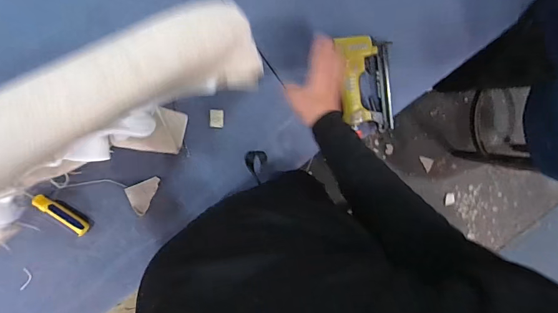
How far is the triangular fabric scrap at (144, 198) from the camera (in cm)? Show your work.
Opposite edges: (125, 195), (160, 180)
True span ≈ 7.8 cm
Span in pixels = sqrt((160 - 125)^2 + (195 - 180)^2) = 38 px
Focal length ≈ 350 px
Distance = focal length * true span / span in pixels = 350 * 7.8 / 38 = 71.8 cm
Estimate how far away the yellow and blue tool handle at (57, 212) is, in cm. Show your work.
Opposite edges: (34, 195), (88, 231)
True span ≈ 12.7 cm
Span in pixels = sqrt((88 - 34)^2 + (231 - 195)^2) = 65 px
Distance = focal length * true span / span in pixels = 350 * 12.7 / 65 = 68.4 cm
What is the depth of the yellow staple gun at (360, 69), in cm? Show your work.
Opposite edges: (357, 35), (369, 134)
True span ≈ 20.4 cm
Span in pixels = sqrt((369 - 357)^2 + (134 - 35)^2) = 100 px
Distance = focal length * true span / span in pixels = 350 * 20.4 / 100 = 71.4 cm
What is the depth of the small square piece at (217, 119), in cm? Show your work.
Opposite edges: (216, 109), (216, 128)
True span ≈ 3.9 cm
Span in pixels = 128 - 109 = 19 px
Distance = focal length * true span / span in pixels = 350 * 3.9 / 19 = 71.8 cm
